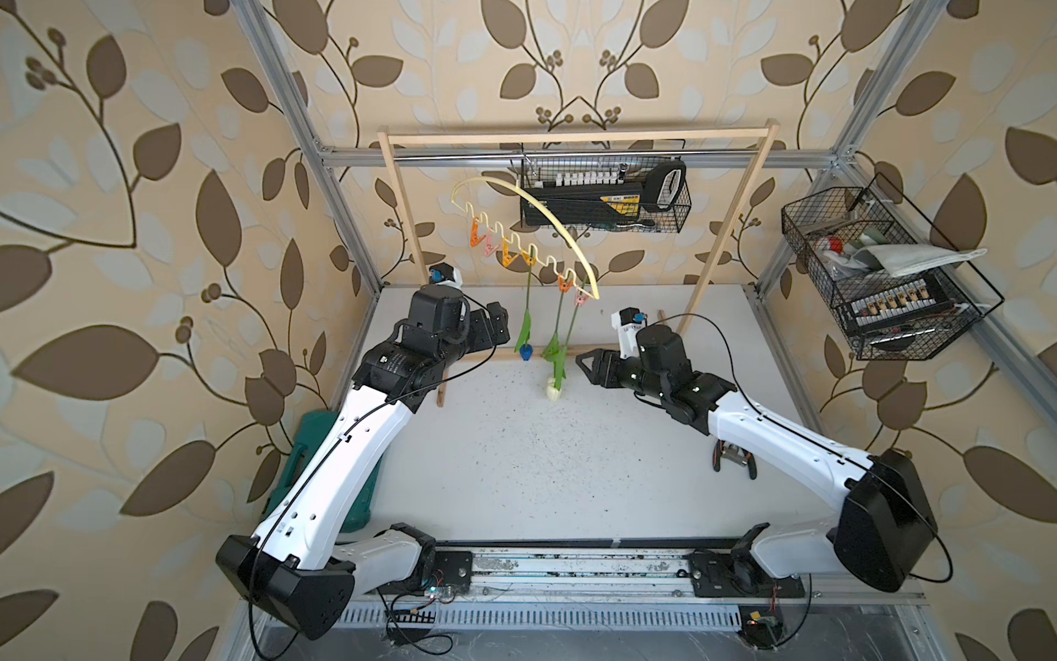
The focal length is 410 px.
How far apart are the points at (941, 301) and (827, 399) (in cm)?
43.3
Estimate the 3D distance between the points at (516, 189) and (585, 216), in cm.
21.6
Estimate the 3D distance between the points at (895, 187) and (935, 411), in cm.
41.8
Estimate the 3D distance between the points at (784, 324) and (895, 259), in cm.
57.3
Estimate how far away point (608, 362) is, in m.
0.706
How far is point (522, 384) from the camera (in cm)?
101.6
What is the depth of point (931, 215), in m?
0.717
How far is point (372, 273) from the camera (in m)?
1.218
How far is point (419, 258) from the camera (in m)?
0.781
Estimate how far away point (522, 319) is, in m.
0.937
